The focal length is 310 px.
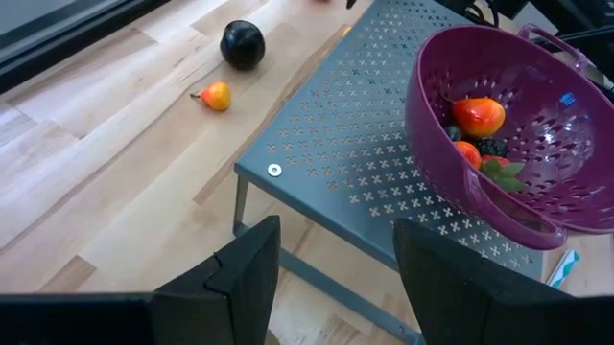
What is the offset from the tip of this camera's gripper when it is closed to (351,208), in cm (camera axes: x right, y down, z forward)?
(1.7, 0.2, 9.2)

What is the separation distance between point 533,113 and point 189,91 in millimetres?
354

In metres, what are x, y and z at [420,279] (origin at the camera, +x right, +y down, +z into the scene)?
(0.031, 0.029, 0.086)

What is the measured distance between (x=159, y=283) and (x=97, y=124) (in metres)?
0.19

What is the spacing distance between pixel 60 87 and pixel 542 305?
0.44 metres

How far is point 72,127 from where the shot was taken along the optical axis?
0.32 m

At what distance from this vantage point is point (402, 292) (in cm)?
32.3

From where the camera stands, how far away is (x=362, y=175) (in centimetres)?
21.5

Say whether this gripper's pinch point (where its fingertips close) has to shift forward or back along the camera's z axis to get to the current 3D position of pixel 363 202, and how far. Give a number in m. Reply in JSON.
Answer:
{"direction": "forward", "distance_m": 0.096}

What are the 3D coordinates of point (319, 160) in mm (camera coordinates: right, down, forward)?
(7, -10, 213)

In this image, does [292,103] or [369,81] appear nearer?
[292,103]

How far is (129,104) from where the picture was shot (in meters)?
0.35

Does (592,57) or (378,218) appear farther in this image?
(592,57)

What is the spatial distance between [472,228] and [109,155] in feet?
1.12

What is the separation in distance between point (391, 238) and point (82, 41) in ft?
1.38

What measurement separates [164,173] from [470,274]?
319 mm

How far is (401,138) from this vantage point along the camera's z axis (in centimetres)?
24.2

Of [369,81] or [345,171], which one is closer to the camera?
[345,171]

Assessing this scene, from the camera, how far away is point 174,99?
1.215 feet

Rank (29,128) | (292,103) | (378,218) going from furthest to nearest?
(29,128), (292,103), (378,218)

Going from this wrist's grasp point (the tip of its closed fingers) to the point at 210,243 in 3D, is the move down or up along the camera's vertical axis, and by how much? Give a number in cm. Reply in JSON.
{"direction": "down", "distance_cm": 4.7}

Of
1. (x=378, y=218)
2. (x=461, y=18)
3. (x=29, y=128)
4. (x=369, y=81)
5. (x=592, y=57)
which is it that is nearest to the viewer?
(x=378, y=218)

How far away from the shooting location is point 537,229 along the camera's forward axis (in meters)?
0.14

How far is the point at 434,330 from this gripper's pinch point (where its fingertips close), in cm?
4.3

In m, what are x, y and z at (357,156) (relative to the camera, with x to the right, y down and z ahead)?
(0.034, -0.013, 0.222)

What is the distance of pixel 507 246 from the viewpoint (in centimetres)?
21.7

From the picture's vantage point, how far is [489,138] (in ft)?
0.76
